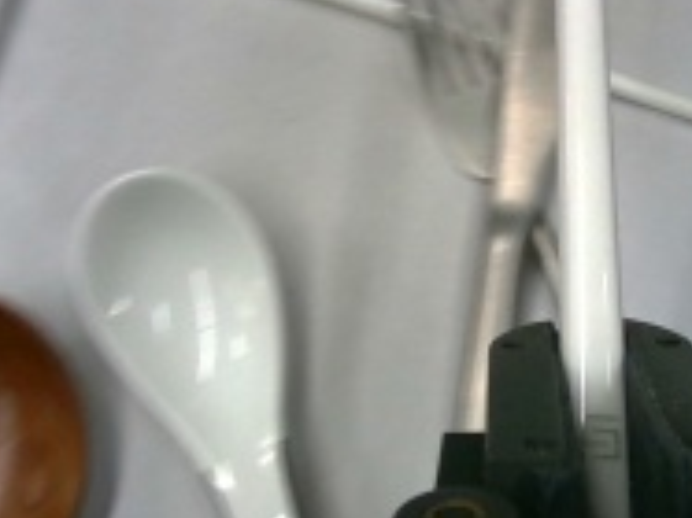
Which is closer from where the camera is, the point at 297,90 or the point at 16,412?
the point at 16,412

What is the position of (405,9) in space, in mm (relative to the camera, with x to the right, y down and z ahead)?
(16, -64, 215)

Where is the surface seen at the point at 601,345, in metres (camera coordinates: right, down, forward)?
(0.032, 0.011, 0.098)

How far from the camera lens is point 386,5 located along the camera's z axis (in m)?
0.217

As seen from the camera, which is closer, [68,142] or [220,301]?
[220,301]

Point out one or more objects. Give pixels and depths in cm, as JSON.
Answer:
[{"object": "steel fork", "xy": [464, 42], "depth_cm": 20.6}, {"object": "smooth white ceramic spoon", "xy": [190, 334], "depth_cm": 19.0}]

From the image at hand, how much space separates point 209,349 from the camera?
0.189m

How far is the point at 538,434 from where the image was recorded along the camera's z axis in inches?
3.13

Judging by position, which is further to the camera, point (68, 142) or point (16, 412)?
point (68, 142)

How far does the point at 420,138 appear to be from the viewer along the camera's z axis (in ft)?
0.668

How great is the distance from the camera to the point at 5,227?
0.737 feet

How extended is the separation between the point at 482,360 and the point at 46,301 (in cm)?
10.9

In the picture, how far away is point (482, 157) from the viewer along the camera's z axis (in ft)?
0.643

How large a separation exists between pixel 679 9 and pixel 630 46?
0.016 meters

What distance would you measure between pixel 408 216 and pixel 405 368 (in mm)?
37

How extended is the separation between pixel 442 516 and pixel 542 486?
1.0 cm

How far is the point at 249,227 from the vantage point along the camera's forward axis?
19.0cm

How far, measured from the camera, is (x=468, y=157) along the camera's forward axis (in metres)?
0.197
